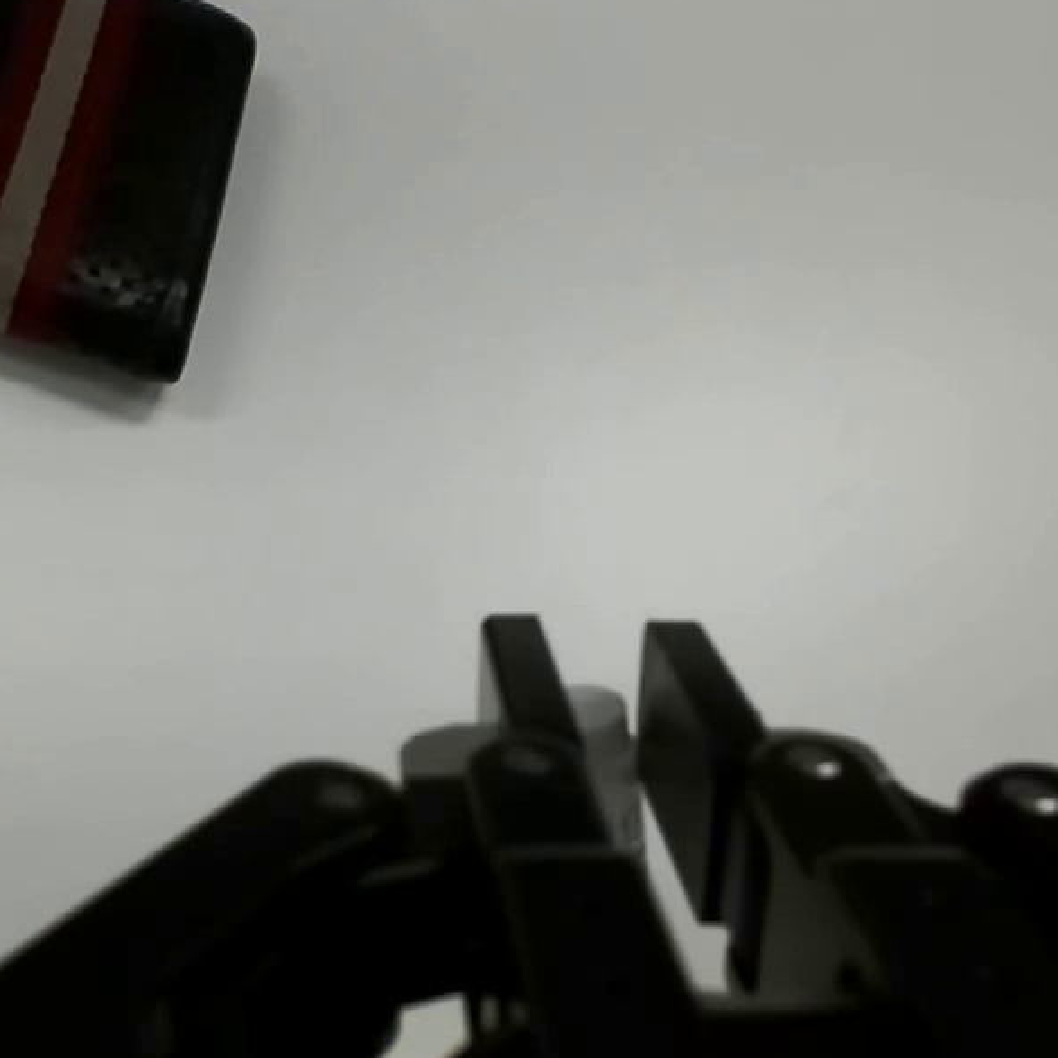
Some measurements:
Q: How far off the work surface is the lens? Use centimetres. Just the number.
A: 29.1
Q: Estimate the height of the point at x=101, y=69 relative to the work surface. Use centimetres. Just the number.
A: 2.2
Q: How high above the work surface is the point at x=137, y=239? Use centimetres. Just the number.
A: 2.3
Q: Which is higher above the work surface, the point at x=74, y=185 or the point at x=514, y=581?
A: point at x=74, y=185
